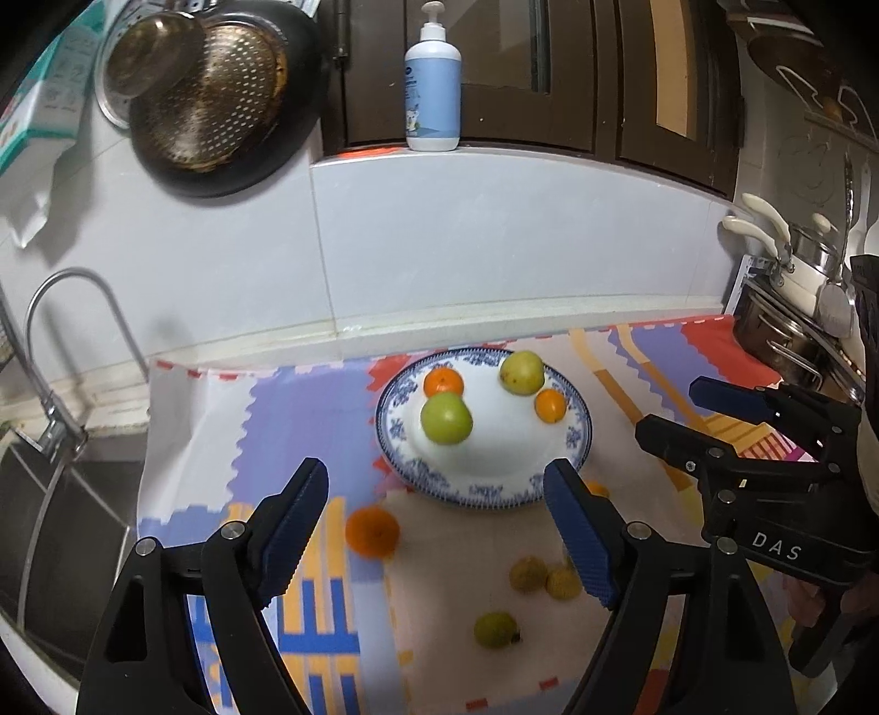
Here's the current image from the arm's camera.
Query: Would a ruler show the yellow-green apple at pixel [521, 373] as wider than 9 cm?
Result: no
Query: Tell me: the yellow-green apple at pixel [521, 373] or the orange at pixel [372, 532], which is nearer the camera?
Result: the orange
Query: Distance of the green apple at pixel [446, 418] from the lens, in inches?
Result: ~11.4 in
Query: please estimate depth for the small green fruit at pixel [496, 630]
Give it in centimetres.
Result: ~16.3 cm
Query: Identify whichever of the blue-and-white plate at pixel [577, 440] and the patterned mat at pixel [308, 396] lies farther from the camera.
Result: the patterned mat
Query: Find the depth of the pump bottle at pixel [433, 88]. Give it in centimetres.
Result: ~24.6 cm
